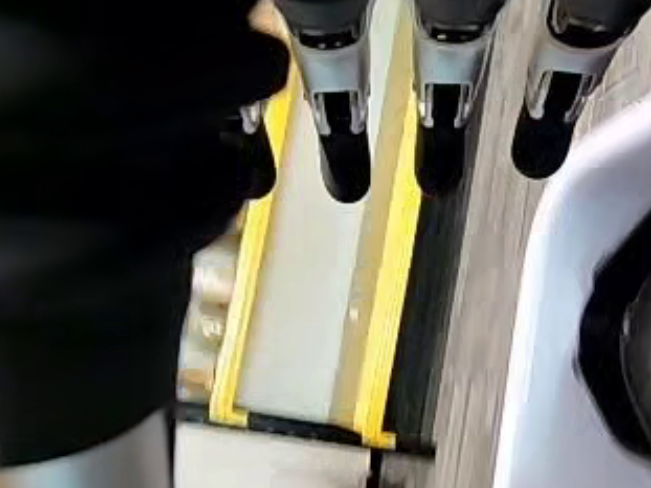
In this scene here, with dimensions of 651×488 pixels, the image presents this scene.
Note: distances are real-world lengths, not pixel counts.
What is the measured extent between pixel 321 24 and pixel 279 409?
1253 millimetres

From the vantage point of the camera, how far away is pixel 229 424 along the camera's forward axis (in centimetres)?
127.1

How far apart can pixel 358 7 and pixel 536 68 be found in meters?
0.045

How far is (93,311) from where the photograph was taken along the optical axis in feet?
0.260

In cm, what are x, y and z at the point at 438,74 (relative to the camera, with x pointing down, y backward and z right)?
(-3.9, -15.6, 2.7)

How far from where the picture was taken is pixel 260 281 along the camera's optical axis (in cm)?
135.5

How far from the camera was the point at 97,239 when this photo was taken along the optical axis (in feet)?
0.238

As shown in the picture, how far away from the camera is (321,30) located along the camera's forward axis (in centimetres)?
13.5

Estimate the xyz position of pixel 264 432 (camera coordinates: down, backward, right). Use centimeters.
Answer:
(37.6, -130.9, -12.0)

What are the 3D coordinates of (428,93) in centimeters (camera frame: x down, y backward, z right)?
(-3.7, -16.4, 2.5)

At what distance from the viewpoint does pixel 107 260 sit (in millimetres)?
75

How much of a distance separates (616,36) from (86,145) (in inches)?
4.10

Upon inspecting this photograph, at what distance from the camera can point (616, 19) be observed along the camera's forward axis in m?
0.116

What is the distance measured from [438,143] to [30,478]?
13.3 cm

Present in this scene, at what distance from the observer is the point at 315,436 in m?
1.281

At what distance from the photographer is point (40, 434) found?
0.091 metres

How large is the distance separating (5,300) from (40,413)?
22 millimetres

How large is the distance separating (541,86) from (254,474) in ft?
4.171
